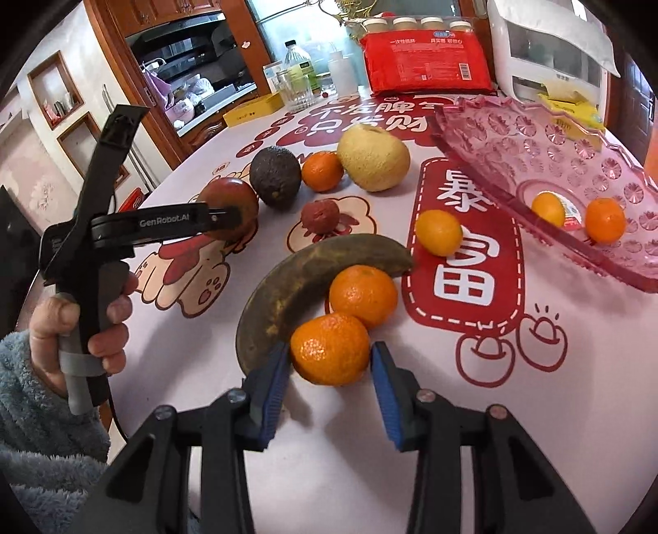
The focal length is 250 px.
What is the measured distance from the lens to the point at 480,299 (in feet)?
0.472

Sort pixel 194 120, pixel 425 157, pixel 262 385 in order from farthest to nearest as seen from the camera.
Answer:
pixel 194 120
pixel 425 157
pixel 262 385

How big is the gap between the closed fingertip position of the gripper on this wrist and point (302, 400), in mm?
40

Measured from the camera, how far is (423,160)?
0.247m

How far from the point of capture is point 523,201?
0.176m

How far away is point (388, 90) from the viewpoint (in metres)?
0.413

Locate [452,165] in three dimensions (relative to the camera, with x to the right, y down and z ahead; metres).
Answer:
(0.135, -0.129, 0.231)

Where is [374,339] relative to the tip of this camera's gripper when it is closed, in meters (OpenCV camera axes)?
(0.026, -0.002, 0.022)

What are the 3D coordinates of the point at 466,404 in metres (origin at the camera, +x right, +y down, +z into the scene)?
(0.075, 0.067, 0.112)

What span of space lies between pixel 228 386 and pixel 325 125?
429 millimetres

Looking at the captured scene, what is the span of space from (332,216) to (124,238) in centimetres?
15.4

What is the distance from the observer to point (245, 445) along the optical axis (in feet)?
0.213

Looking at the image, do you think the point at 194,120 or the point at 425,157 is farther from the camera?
the point at 194,120

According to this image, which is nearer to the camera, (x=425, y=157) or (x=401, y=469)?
(x=401, y=469)

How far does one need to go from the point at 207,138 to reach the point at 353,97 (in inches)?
49.44

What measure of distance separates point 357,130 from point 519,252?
0.565ft

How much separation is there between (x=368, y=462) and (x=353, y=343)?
0.073m

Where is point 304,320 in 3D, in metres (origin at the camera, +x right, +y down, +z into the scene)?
(-0.017, 0.026, 0.170)

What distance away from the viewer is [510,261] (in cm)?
15.1

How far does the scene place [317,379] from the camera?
10.1 cm

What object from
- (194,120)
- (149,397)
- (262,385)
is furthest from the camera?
(194,120)

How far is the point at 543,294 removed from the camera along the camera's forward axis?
12.9cm

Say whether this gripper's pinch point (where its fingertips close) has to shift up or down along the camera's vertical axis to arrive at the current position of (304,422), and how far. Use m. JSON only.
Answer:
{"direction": "down", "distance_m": 0.046}

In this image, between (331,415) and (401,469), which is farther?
(331,415)

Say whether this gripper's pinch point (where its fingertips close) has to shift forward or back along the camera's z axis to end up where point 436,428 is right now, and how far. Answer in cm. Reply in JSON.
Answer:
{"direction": "back", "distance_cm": 6.9}

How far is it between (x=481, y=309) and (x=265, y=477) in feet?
0.560

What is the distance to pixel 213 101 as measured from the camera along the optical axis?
125.4 centimetres
